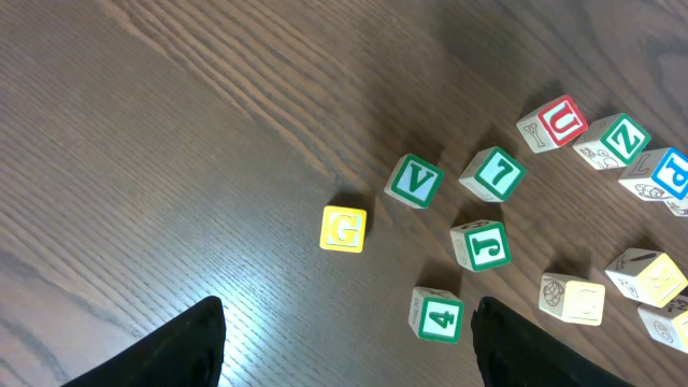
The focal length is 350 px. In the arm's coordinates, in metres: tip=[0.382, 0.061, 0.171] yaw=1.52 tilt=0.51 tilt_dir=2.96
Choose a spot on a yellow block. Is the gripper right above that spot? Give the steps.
Yellow block: pixel (342, 232)
Spot straight below the gripper: (328, 253)
Error right in the picture: about 0.009 m
Error up in the picture: about 0.013 m
Picture right, in the arm's axes = (cos(yaw), sin(yaw)) = (cos(1.52), sin(1.52)) = (0.051, 0.999)
Picture up, in the arm's axes = (-sin(yaw), cos(yaw)) = (-0.999, 0.051)
Move = error right * picture right + error up * picture up = 0.009 * (0.051, 0.999) + 0.013 * (-0.999, 0.051) = (-0.013, 0.010) m
New position = tip + move = (0.382, 0.061) + (-0.013, 0.010) = (0.369, 0.071) m
Distance to move = sqrt((-0.013)^2 + 0.010^2) = 0.016 m
Lined up (within 0.02 m)? 0.016 < 0.02, so yes
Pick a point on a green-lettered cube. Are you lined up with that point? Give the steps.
Green-lettered cube: pixel (435, 313)
Spot straight below the gripper: (328, 253)
Error right in the picture: about 0.076 m
Error up in the picture: about -0.043 m
Picture right, in the arm's axes = (cos(yaw), sin(yaw)) = (cos(1.52), sin(1.52)) = (0.051, 0.999)
Picture up, in the arm's axes = (-sin(yaw), cos(yaw)) = (-0.999, 0.051)
Move = error right * picture right + error up * picture up = 0.076 * (0.051, 0.999) + (-0.043) * (-0.999, 0.051) = (0.047, 0.074) m
New position = tip + move = (0.382, 0.061) + (0.047, 0.074) = (0.429, 0.135) m
Distance to move = sqrt(0.047^2 + 0.074^2) = 0.088 m
Lined up (within 0.02 m)? 0.088 >= 0.02, so no
